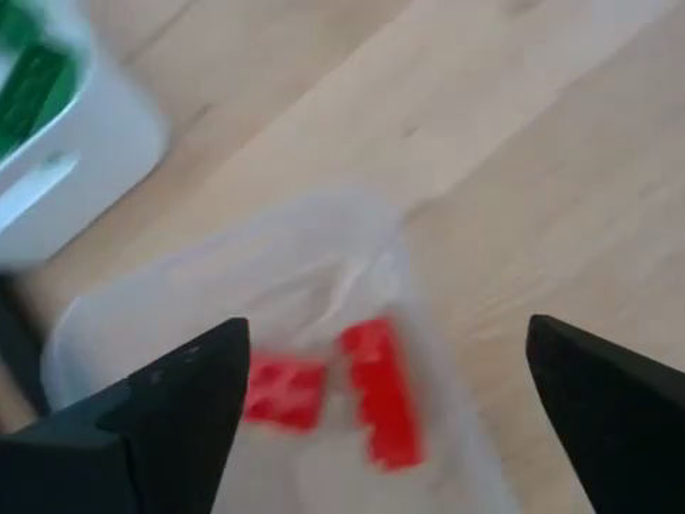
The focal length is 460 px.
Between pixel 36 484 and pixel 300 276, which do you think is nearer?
pixel 36 484

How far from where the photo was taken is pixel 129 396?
6.8cm

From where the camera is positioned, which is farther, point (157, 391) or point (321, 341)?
point (321, 341)

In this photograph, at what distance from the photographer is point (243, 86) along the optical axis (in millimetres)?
269

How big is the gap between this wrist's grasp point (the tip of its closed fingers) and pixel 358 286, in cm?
13.9

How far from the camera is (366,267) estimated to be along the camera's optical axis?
0.25 metres

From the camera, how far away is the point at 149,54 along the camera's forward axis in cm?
27.7

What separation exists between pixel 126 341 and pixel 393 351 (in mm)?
148

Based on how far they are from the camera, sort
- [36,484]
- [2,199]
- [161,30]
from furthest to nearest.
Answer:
[161,30] > [2,199] > [36,484]

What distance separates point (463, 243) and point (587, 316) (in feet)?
0.24

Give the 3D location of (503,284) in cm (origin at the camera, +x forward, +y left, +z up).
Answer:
(24.1, -8.4, -1.5)

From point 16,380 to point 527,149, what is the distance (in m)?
0.31

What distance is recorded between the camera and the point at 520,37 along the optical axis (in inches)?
10.06

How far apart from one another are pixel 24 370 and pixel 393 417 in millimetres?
202

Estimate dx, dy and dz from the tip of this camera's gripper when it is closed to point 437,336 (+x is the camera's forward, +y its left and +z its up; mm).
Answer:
(132, -39, -21)

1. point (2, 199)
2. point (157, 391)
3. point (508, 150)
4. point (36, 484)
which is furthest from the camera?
point (508, 150)

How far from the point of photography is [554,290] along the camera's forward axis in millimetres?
238

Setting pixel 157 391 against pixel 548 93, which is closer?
pixel 157 391

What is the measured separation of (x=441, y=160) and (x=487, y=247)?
0.175 ft

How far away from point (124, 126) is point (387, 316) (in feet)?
0.52

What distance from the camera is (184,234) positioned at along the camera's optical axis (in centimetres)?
26.2

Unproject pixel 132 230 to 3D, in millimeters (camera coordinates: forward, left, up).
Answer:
(265, 121, 15)

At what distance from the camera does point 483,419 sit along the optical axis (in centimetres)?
23.4

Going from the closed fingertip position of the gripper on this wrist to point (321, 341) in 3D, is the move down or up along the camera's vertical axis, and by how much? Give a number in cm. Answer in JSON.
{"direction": "down", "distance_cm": 2.5}

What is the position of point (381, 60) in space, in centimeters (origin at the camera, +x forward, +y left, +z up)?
(26.2, -2.2, 11.1)

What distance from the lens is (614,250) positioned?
23.7 cm

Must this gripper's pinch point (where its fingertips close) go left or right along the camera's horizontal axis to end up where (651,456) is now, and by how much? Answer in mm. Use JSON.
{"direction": "right", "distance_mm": 35}
